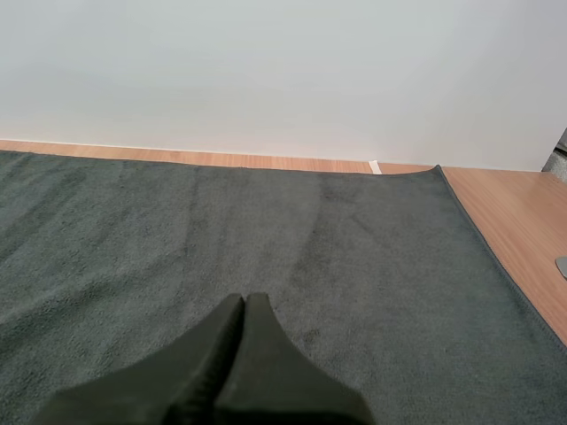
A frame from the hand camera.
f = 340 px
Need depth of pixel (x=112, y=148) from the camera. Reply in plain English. From the viewpoint of this photo, pixel (x=112, y=148) is 46.1 centimeters away.
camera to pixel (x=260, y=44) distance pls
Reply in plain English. The distance from the camera to pixel (x=260, y=44) is 39.2 centimeters.
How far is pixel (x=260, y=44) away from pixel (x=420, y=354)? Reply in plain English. Pixel (x=420, y=354) lies at a distance from pixel (x=260, y=44) of about 35.4 centimeters.
